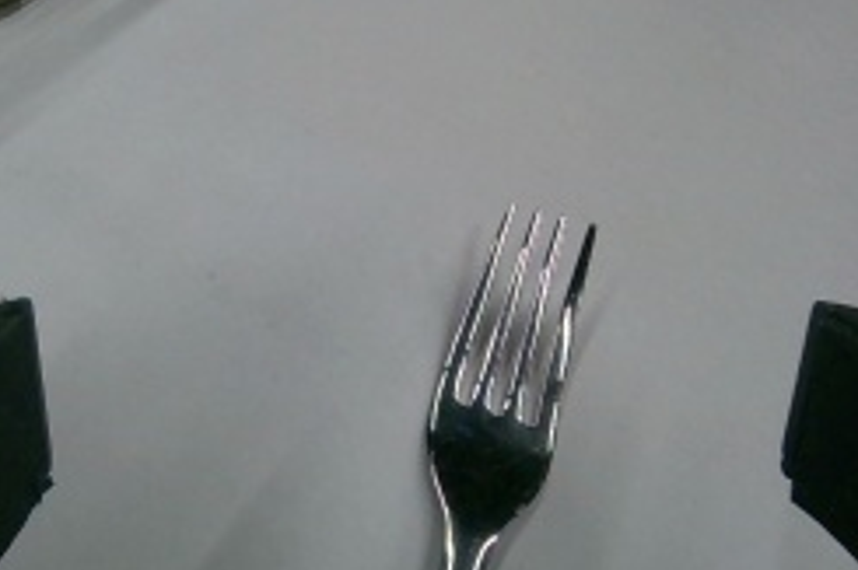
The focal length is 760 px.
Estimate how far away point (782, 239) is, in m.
0.185
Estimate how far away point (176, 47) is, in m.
0.210
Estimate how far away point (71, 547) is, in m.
0.126
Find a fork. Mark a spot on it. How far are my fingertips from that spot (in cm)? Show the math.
Where the fingertips would meet: at (411, 327), depth ≈ 11.4 cm
Fork: at (492, 421), depth ≈ 14.6 cm
Ahead = object depth − fingertip depth = 14.6 − 11.4 = 3.2 cm
Right of the fingertips ≈ 1.8 cm
Down from the fingertips ≈ 2.0 cm
Total distance = √(ahead² + right² + down²) = √(3.2² + 1.8² + 2.0²) = 4.2 cm
